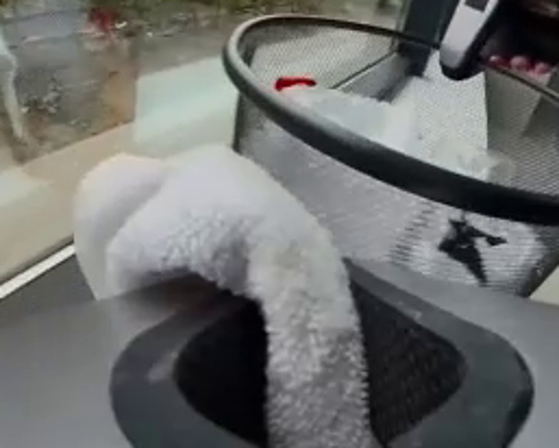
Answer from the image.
**Quick one: depth of the spot at pixel (222, 351) in centimeters?**
It's 9.0 centimetres away.

**Can you see the cloth? Return a boolean.**
True

